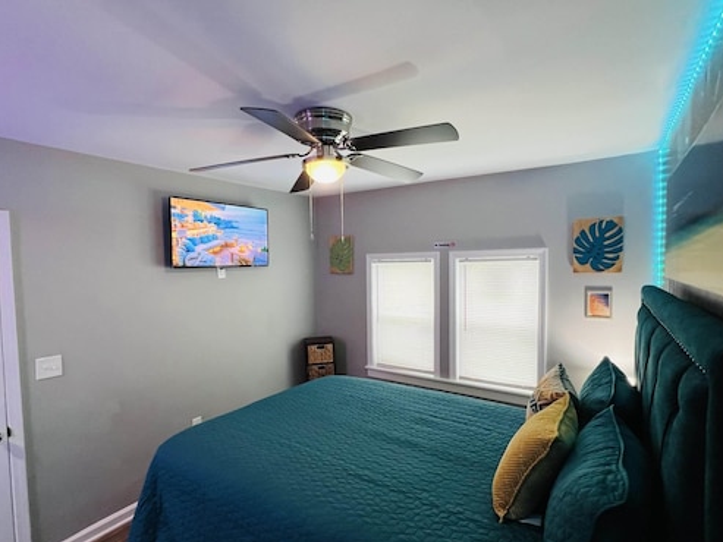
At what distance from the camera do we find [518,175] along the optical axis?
333 centimetres

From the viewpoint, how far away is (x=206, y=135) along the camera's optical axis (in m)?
2.28

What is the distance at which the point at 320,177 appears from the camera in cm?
204

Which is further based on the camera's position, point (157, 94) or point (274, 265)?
point (274, 265)

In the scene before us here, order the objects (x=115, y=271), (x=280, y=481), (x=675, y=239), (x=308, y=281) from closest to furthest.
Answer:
(x=280, y=481)
(x=675, y=239)
(x=115, y=271)
(x=308, y=281)

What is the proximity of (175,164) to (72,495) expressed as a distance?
2360 mm

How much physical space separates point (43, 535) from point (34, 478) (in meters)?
0.37

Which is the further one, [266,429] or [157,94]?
[266,429]

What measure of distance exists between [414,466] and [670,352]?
110cm

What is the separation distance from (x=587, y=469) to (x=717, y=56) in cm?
138

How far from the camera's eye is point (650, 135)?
8.22 ft

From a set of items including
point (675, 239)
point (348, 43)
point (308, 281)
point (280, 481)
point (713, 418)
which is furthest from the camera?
point (308, 281)

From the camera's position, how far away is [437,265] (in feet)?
12.3

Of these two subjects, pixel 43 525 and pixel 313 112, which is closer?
pixel 313 112

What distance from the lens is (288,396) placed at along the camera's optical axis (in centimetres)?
274

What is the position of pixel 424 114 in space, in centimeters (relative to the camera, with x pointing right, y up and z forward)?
(32, 79, 207)

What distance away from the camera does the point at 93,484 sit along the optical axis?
2.59 meters

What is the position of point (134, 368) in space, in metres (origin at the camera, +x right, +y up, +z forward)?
(-1.68, -0.72, 2.85)

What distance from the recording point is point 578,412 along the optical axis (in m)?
1.78

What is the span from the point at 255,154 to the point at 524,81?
1710mm

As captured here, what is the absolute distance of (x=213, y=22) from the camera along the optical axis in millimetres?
1245

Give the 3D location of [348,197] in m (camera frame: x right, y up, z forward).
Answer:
(-0.15, 0.77, 4.20)

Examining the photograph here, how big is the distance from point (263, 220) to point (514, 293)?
7.74 ft
